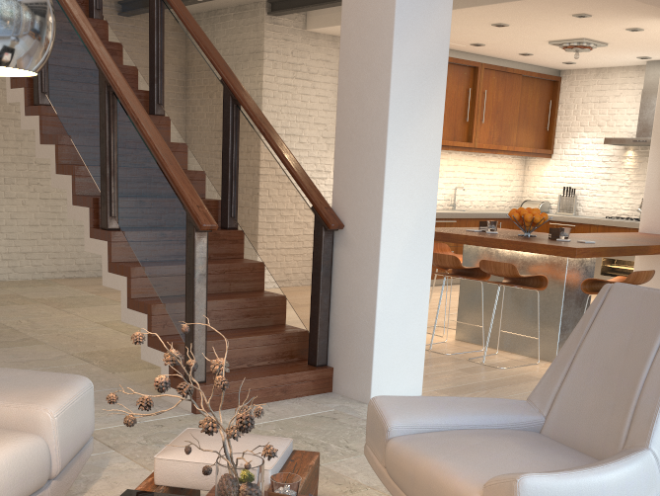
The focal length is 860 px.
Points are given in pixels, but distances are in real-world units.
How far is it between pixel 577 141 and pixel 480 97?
1.73 meters

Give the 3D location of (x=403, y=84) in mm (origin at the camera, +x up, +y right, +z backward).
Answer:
(887, 409, -4979)

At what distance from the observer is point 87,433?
3276 millimetres

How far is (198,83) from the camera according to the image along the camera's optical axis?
6282mm

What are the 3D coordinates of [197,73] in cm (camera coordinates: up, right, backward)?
(120, -93, -629)

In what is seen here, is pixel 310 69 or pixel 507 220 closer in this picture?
pixel 310 69

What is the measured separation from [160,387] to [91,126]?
398 centimetres

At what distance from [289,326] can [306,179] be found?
95 cm

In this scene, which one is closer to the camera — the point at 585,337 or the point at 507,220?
the point at 585,337

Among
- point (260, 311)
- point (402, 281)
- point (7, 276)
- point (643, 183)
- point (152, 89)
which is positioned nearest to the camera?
point (402, 281)

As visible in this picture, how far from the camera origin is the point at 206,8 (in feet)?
33.6

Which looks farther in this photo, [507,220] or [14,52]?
[507,220]

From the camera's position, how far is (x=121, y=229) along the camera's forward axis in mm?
5353

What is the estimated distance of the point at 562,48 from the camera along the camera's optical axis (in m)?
9.82

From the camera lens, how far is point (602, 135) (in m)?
11.7

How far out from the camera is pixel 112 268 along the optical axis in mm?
5364

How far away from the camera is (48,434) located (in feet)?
9.88

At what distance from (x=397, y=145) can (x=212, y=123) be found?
1.69 m

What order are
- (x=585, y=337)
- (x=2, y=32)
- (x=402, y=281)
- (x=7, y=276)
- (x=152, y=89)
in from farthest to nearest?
(x=7, y=276), (x=152, y=89), (x=402, y=281), (x=585, y=337), (x=2, y=32)

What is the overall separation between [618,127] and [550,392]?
29.6 ft

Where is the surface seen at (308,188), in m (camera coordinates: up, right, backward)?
(0.35, -0.13, -5.34)

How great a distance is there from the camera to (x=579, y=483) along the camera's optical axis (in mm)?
2446

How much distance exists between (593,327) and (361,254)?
2066 mm
